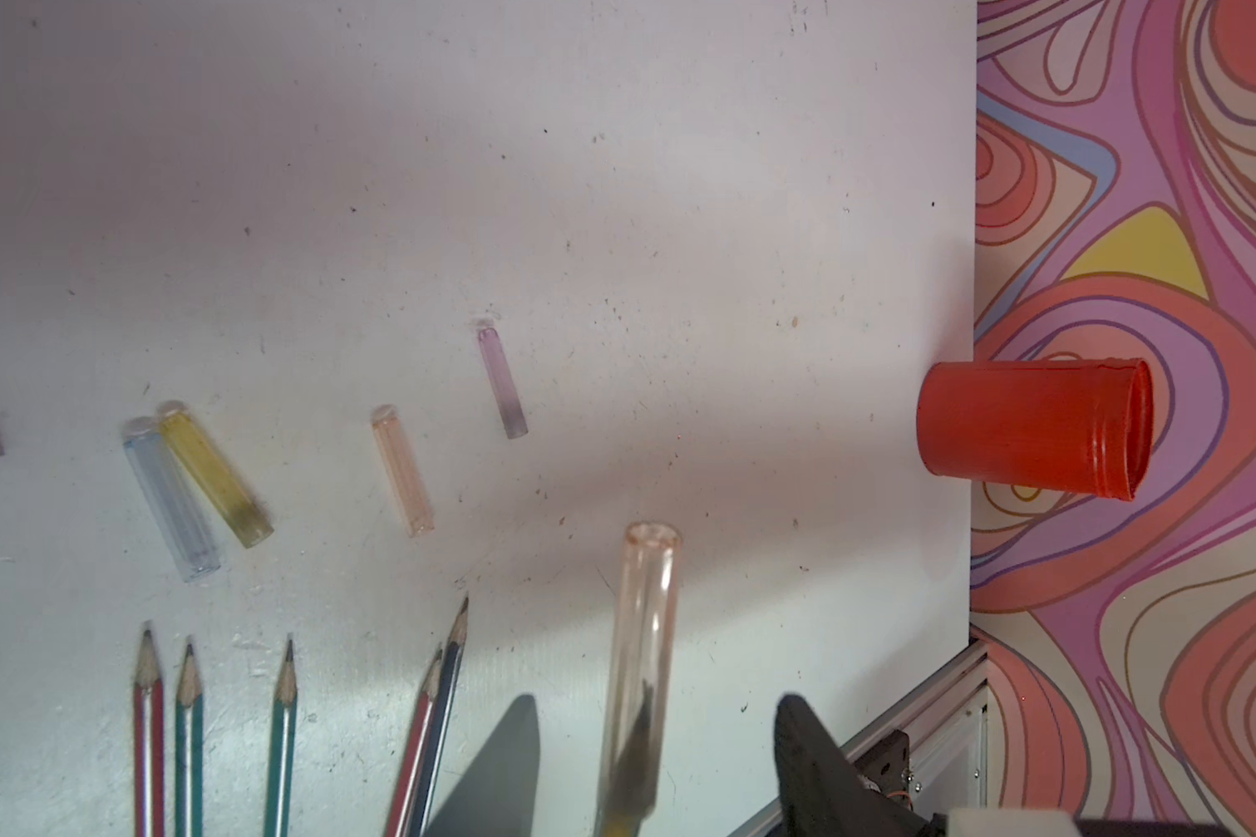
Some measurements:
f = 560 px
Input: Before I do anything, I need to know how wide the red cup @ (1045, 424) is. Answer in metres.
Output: 0.098 metres
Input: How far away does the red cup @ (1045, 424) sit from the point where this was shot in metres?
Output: 0.440 metres
